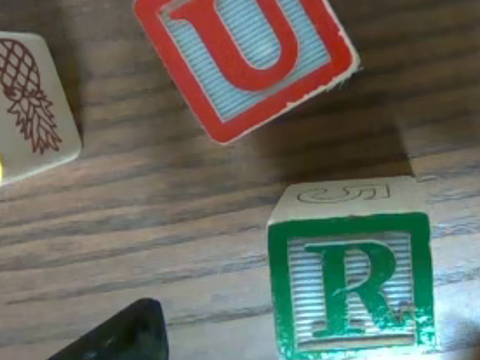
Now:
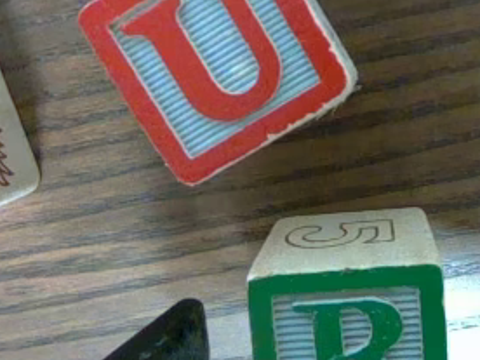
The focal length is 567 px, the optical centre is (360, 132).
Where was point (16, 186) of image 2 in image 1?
[63, 152]
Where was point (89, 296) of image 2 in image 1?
[122, 252]
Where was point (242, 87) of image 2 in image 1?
[267, 64]
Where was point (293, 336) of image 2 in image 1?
[304, 273]
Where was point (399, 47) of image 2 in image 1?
[395, 38]
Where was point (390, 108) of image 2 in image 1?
[387, 90]
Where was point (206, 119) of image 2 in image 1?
[236, 89]
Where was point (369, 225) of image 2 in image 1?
[368, 187]
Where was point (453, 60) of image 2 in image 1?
[441, 49]
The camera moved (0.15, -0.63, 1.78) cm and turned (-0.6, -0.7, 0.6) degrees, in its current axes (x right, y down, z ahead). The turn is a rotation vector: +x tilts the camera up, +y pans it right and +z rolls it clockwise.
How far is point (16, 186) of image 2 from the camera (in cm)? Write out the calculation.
In image 1: (63, 152)
Lens distortion: small
With the camera's turn undone = (63, 152) rotated by (0.6, 0.7, -0.6) degrees = (72, 149)
Parallax in x = 72 - 16 = 56 px
Pixels from centre = 72 - 360 = -288 px
Depth = (focal length · move right - pixels from centre · move ahead) / parallax = (567 · 0.15 - (-288) · 1.78) / 56 = (85.05 - (-512.64)) / 56 = 597.69 / 56 = 10.7 cm
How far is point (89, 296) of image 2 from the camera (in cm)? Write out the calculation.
In image 1: (122, 252)
Lens distortion: small
With the camera's turn undone = (122, 252) rotated by (0.6, 0.7, -0.6) degrees = (132, 248)
Parallax in y = 248 - 296 = -48 px
Pixels from centre = 248 - 132 = 116 px
Depth = (focal length · move down - pixels from centre · move ahead) / parallax = (567 · (-0.63) - 116 · 1.78) / (-48) = (-357.21 - 206.48) / (-48) = -563.69 / (-48) = 11.7 cm
